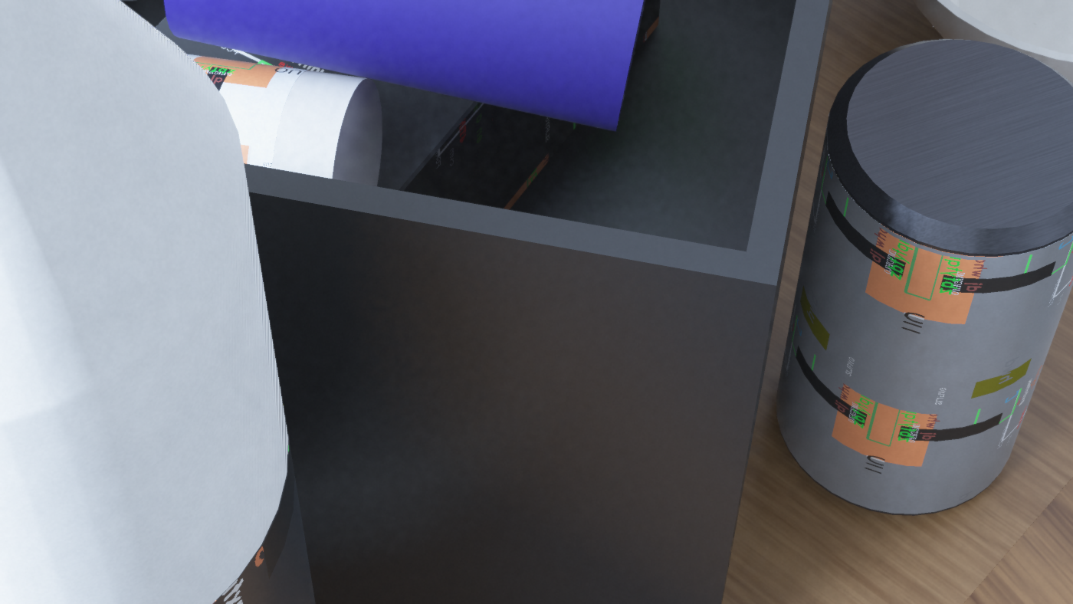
Compute the depth of the can at (x=929, y=274) in camera coordinates. Give it in centimeters. Just the number.
46.4
How far is the spot at (x=674, y=211) from where the picture was taken in centimeters? Just the number.
60.9
Tell me the distance from the camera to the spot at (x=782, y=142). Give it in centimeters. Just the number.
40.5
I want to know how far the spot at (x=233, y=299) is from the camera. Give it in centimeters. Just the number.
31.6
